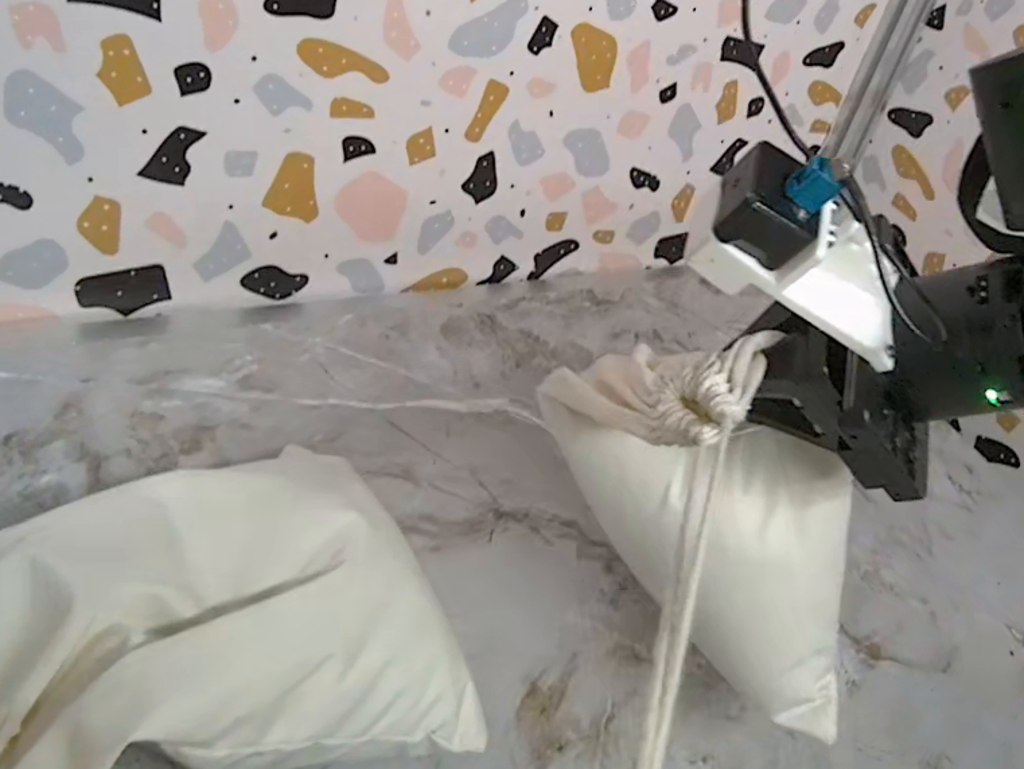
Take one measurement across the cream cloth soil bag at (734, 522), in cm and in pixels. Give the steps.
Physical size ≈ 19.9 cm
Edges: (642, 346), (836, 715)
Apparent size = √((836 − 642)² + (715 − 346)²) = 417 px
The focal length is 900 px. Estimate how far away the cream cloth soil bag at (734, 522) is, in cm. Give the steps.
Depth = focal length × physical size ÷ apparent size = 900 × 19.9 ÷ 417 = 42.9 cm
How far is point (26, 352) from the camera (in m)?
0.545
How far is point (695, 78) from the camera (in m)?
0.796
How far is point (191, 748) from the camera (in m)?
0.324
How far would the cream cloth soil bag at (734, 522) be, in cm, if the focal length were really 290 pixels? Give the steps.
Depth = focal length × physical size ÷ apparent size = 290 × 19.9 ÷ 417 = 13.8 cm
